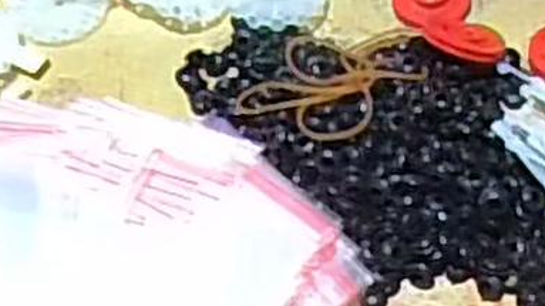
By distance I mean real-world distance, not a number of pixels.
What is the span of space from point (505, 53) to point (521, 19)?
2.1cm

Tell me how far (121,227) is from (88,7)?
11.9 centimetres

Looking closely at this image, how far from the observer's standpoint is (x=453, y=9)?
0.403m

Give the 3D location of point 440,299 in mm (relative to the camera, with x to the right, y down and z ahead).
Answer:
(58, 51, 332)

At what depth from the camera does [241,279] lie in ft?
1.082

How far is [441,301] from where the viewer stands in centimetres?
33.1

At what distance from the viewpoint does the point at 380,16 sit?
0.408 m

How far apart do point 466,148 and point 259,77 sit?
9.0 centimetres

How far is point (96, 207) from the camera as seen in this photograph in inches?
13.75

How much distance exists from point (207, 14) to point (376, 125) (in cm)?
10.1

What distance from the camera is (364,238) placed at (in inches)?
13.20

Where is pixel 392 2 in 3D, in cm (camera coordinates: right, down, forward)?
(5.0, -6.3, 41.1)

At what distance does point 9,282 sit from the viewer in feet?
1.115

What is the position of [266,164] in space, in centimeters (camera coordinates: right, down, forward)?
(-0.2, 0.4, 34.8)

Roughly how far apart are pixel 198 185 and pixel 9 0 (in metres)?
0.141

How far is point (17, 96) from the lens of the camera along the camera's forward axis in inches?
15.97

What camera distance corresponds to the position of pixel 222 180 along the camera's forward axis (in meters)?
0.347
